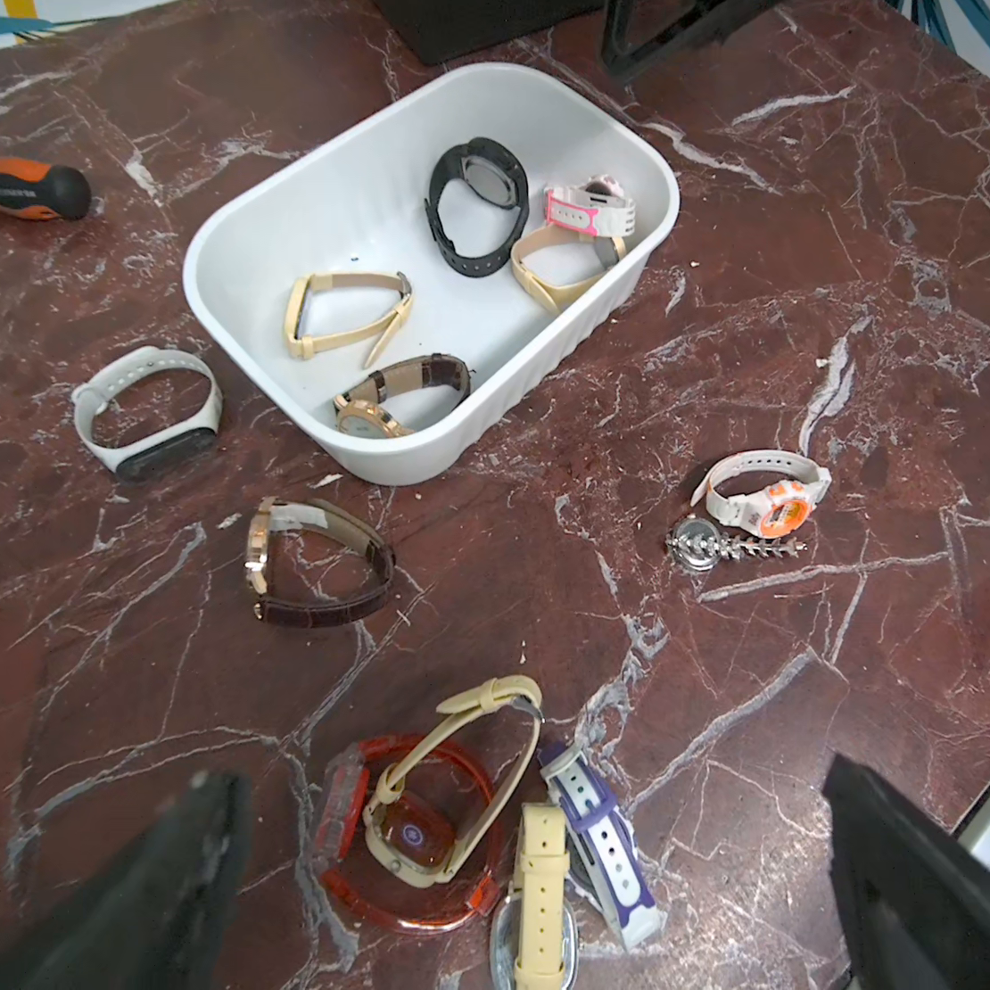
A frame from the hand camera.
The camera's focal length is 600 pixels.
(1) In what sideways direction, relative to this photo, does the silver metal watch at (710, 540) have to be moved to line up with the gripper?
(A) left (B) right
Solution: A
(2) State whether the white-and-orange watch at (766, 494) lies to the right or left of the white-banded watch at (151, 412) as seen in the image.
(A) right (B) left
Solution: A
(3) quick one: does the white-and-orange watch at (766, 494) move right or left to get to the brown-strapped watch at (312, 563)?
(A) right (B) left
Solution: B
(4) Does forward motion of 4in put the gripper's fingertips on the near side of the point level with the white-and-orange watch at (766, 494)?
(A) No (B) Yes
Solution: B
